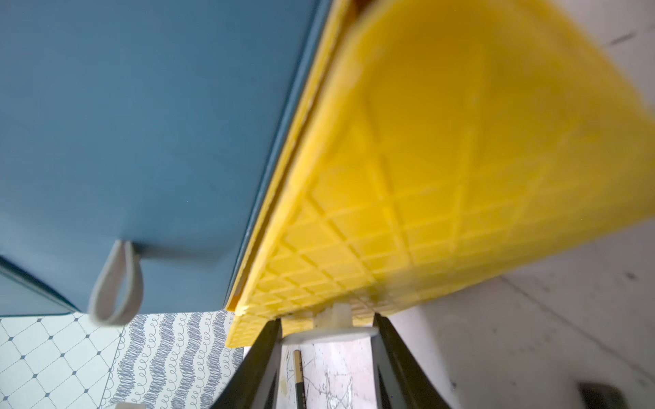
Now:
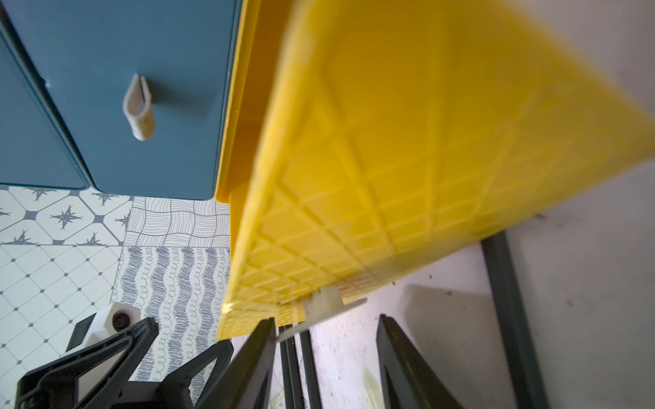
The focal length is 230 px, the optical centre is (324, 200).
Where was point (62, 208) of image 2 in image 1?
hidden
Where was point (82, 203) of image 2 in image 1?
hidden
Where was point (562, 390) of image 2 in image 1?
out of view
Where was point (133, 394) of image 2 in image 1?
out of view
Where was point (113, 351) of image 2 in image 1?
out of view
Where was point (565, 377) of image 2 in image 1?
out of view
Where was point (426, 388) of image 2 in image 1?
on the gripper
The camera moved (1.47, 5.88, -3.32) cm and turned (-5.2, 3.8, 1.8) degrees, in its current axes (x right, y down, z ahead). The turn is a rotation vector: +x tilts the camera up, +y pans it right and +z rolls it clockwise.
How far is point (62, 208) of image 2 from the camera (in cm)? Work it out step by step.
Same point in image 1: hidden, so can't triangulate
Depth by eye ~ 52.7 cm
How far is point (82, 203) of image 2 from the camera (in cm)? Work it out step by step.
Same point in image 1: hidden, so can't triangulate
Depth by eye ~ 54.6 cm
